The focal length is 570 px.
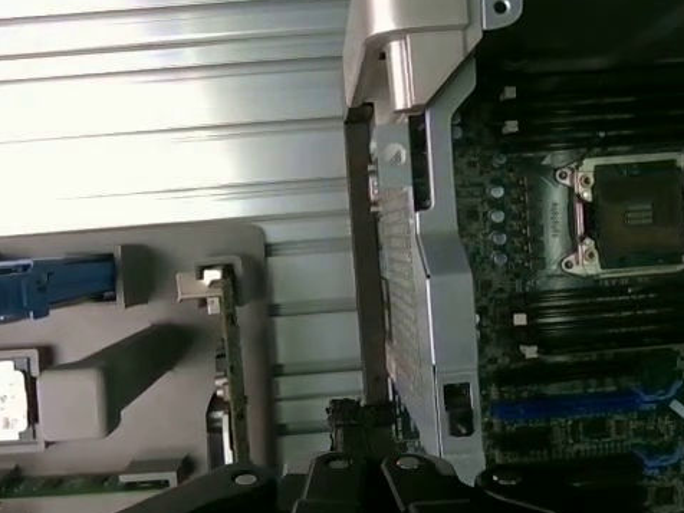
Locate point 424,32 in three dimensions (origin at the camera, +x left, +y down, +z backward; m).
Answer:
(-0.030, -0.081, -0.204)

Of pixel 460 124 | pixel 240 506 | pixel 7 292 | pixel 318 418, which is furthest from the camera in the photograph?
pixel 318 418

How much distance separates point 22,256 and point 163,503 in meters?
0.323

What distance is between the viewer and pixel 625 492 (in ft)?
1.188

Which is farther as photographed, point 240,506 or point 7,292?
point 7,292

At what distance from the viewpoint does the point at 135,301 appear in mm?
340

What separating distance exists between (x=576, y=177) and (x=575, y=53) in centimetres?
7.3

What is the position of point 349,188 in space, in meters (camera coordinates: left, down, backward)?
(-0.005, -0.042, -0.354)

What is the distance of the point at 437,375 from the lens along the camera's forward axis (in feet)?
0.676

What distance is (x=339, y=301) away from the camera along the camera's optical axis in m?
0.371

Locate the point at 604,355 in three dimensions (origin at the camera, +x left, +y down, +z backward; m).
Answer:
(-0.165, 0.063, -0.359)

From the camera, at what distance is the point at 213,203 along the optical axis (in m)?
0.368

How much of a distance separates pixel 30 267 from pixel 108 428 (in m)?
0.075

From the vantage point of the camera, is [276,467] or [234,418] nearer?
[234,418]

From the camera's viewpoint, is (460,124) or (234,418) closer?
(234,418)

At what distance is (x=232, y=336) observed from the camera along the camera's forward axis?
300 millimetres

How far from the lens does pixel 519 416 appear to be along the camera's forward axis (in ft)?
1.168

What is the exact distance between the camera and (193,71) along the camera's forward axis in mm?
364

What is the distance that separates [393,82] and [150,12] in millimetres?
227

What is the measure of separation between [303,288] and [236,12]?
0.185 metres

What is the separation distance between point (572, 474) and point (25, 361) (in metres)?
0.353

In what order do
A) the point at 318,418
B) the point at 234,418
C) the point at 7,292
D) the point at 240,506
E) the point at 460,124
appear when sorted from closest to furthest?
the point at 240,506 → the point at 7,292 → the point at 234,418 → the point at 460,124 → the point at 318,418

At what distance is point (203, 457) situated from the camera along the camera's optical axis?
36.8cm
